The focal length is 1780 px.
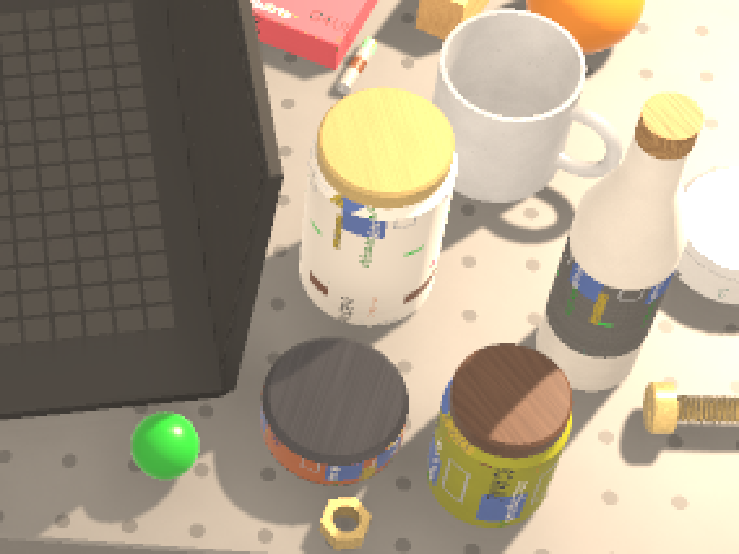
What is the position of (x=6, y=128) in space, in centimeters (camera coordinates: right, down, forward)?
(-23.7, -9.8, 115.7)

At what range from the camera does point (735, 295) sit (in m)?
1.13

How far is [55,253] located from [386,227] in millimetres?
225

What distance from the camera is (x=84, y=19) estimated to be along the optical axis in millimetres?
1210

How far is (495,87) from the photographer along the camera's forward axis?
3.957 feet

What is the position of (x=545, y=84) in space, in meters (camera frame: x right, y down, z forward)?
(0.111, -0.124, 1.184)

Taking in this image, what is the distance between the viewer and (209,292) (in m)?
1.10

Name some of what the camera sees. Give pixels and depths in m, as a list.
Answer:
- bolt (716, 409): 1.077 m
- jar (376, 206): 1.004 m
- bottle (623, 250): 0.980 m

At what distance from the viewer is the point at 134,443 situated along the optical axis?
1024 mm

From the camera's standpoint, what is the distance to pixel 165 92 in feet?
3.88

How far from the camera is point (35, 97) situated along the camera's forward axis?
1173 mm

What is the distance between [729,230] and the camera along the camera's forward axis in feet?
3.71
